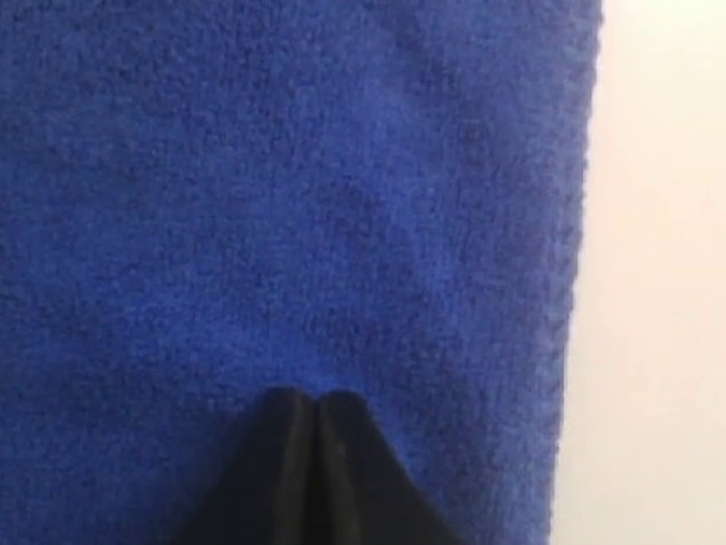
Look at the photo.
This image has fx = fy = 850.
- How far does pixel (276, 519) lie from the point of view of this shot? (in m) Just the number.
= 0.083
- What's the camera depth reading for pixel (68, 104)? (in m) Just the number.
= 0.118
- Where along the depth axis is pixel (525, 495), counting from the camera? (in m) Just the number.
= 0.126
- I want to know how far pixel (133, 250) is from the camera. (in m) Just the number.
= 0.120
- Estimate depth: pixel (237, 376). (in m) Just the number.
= 0.120
